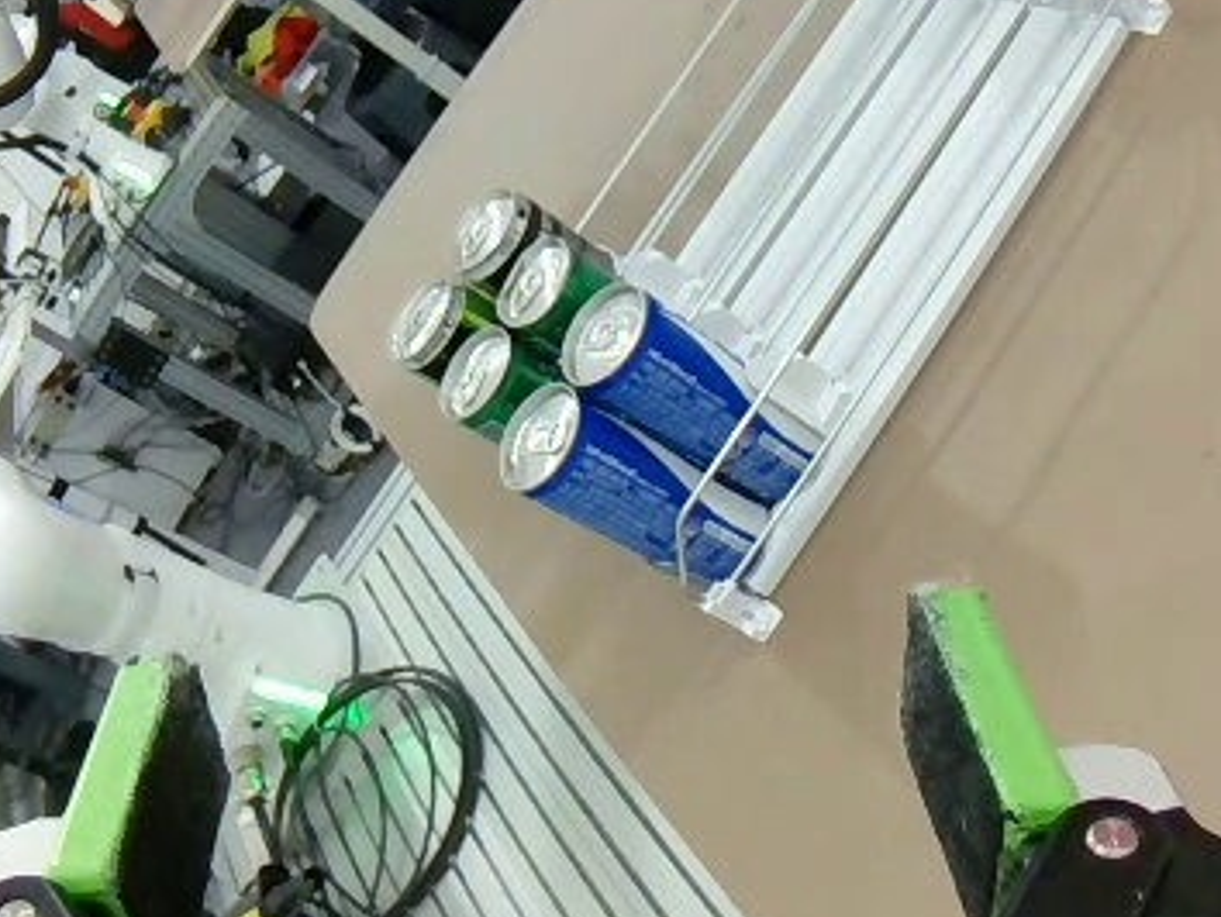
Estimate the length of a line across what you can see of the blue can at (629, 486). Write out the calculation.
True size ≈ 4.7 cm
Endpoints: (600, 533), (655, 445)
Size in the image = √((655 - 600)² + (533 - 445)²) = 104 px
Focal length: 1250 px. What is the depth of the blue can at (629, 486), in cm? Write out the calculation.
Distance = focal length · true size / size in the image = 1250 · 4.7 / 104 = 56.5 cm
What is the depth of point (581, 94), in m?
1.000
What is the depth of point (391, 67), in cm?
298.2
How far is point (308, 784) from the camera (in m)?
1.016
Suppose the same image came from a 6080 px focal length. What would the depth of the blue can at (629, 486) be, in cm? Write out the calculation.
Distance = focal length · true size / size in the image = 6080 · 4.7 / 104 = 274.8 cm
